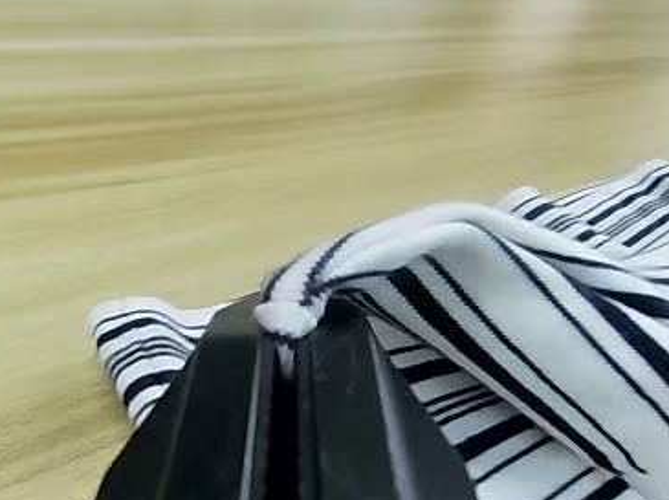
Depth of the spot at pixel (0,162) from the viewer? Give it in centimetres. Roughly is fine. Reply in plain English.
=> From the lens, the spot at pixel (0,162) is about 20 cm away.
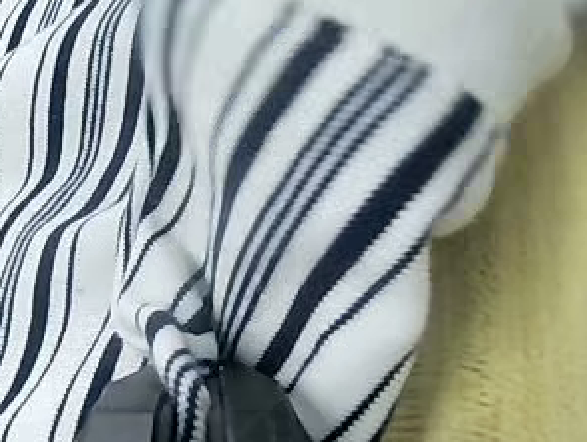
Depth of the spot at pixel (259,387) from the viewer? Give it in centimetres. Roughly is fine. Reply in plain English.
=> From the lens, the spot at pixel (259,387) is about 8 cm away.
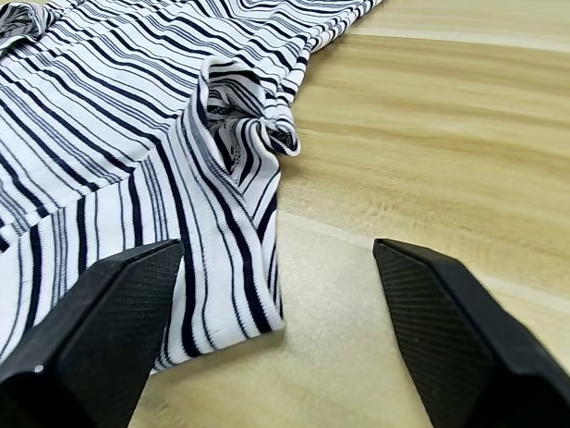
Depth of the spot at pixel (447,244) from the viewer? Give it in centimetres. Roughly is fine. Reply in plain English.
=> From the lens, the spot at pixel (447,244) is about 10 cm away.
